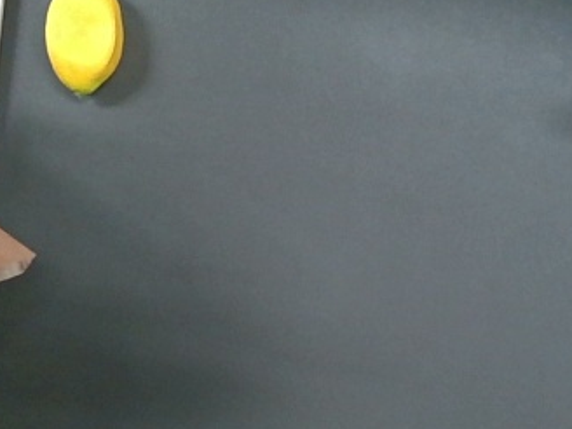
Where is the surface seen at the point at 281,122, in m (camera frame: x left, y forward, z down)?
(0.003, 0.566, -0.076)

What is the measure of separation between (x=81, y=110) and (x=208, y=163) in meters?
0.112

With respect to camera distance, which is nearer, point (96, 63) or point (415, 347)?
point (96, 63)

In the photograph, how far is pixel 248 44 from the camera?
560mm

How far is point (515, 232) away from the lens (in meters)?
0.573

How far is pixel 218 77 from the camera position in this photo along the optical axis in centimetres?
56.3

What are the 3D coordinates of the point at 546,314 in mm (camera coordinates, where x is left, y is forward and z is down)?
(-231, 580, 89)

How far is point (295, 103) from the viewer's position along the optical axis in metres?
0.564

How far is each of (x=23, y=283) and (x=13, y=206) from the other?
0.066m

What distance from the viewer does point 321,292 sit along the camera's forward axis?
58.1cm

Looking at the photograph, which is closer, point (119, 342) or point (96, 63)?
point (96, 63)

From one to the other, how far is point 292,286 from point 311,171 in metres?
0.100

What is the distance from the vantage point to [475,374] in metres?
0.587

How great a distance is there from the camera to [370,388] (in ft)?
1.936

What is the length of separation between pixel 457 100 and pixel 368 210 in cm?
11.8

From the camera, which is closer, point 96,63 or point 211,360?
point 96,63

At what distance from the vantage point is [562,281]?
0.577m

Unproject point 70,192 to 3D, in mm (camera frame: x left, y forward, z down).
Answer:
(181, 576, -18)

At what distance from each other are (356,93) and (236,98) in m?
0.100

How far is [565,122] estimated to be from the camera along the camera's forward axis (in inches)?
22.11

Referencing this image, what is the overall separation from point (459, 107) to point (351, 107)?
0.091 m
